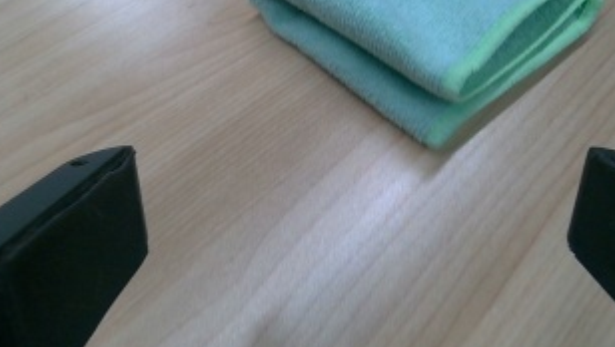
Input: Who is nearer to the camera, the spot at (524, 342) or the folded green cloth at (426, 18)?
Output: The spot at (524, 342)
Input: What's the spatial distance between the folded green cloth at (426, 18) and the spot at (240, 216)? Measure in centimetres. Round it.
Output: About 11 centimetres
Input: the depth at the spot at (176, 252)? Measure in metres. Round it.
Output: About 0.16 metres
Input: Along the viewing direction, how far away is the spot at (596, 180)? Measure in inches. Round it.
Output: About 3 inches
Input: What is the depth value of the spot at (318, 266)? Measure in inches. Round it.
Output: About 6 inches
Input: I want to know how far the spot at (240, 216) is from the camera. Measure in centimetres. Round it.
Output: About 17 centimetres
